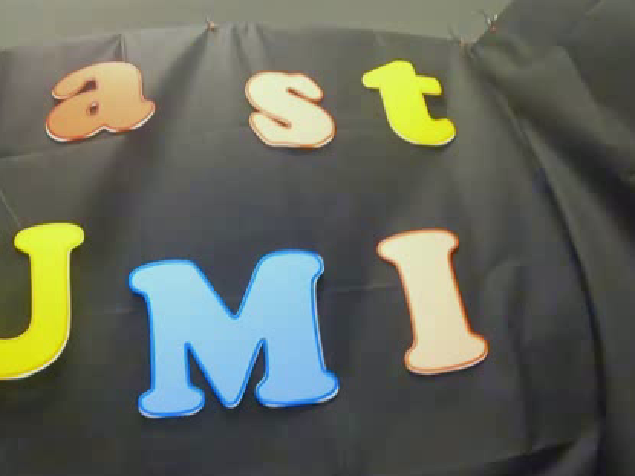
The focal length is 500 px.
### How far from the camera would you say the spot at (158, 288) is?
roughly 34.0 in

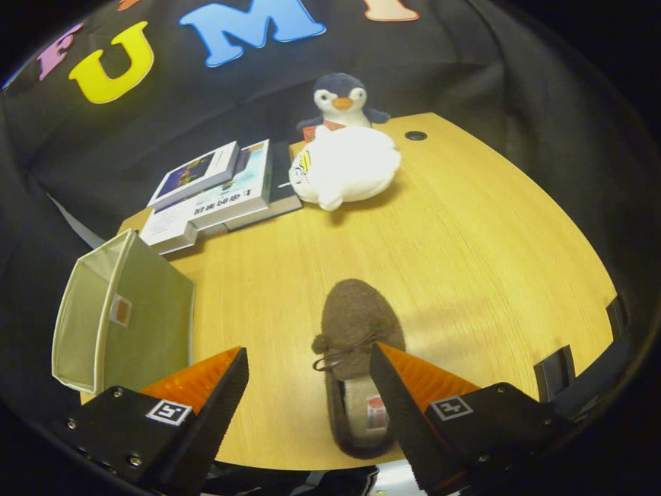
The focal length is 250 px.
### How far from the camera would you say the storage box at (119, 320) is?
roughly 8.0 in

